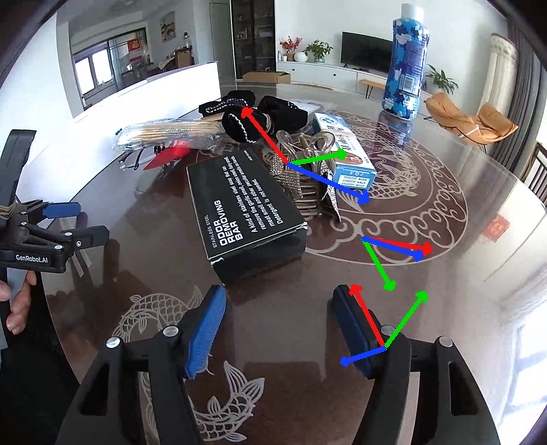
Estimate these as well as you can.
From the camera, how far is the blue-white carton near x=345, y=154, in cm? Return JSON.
{"result_cm": 18.6}
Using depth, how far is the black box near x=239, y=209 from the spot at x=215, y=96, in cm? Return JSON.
{"result_cm": 42.5}
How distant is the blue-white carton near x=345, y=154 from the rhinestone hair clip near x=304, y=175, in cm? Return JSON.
{"result_cm": 5.2}
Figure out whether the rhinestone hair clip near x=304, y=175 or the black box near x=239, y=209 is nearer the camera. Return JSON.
{"result": "black box"}
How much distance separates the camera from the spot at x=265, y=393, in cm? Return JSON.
{"result_cm": 8.9}
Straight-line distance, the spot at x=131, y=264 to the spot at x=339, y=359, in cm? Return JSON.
{"result_cm": 16.7}
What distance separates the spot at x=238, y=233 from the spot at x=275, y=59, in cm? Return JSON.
{"result_cm": 344.9}
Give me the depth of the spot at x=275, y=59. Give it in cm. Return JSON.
{"result_cm": 234.1}
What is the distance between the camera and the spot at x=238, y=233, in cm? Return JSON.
{"result_cm": 11.5}
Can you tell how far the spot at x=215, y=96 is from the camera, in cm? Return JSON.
{"result_cm": 39.5}
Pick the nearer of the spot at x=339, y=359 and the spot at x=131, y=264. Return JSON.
{"result": "spot at x=339, y=359"}
